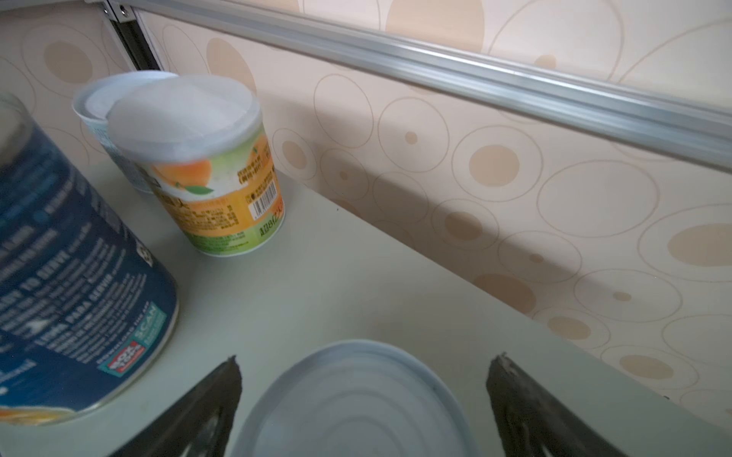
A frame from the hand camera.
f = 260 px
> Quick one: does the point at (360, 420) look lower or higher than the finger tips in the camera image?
lower
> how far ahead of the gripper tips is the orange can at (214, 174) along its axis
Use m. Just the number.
0.072
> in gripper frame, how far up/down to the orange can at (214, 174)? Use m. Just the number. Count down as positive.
-0.049
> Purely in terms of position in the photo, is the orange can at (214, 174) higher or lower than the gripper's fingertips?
higher
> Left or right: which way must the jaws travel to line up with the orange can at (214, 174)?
left
